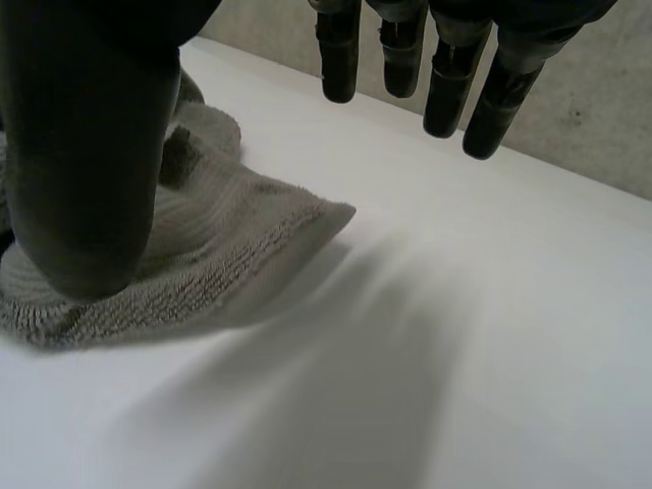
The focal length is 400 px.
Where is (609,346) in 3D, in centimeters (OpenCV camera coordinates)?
(17.2, 6.3, 23.8)

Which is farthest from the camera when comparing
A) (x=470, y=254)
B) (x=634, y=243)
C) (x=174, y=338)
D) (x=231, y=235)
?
(x=634, y=243)

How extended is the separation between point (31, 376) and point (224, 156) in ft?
0.519

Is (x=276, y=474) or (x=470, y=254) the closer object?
(x=276, y=474)

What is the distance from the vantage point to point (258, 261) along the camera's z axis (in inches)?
7.65

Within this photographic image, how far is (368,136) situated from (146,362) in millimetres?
406

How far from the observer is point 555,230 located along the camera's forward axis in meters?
0.374

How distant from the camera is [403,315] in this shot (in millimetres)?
224

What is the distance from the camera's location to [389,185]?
0.380 m

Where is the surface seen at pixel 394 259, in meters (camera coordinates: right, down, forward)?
(0.049, 0.012, 0.270)

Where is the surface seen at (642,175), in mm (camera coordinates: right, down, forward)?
(447, -92, 555)

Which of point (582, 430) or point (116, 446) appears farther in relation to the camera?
point (582, 430)

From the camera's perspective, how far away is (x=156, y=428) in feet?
0.484

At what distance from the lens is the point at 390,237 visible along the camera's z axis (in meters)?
0.294

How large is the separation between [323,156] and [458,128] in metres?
0.351

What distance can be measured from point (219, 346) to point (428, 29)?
63.6 cm

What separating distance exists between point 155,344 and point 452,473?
13.2cm

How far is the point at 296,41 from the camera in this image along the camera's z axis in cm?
77.0

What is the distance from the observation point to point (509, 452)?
0.166 metres

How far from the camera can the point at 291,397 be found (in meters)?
0.168

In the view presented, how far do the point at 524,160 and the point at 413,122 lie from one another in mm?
173

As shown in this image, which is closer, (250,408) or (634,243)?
(250,408)

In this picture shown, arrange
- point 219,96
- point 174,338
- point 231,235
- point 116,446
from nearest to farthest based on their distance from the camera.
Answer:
1. point 116,446
2. point 174,338
3. point 231,235
4. point 219,96
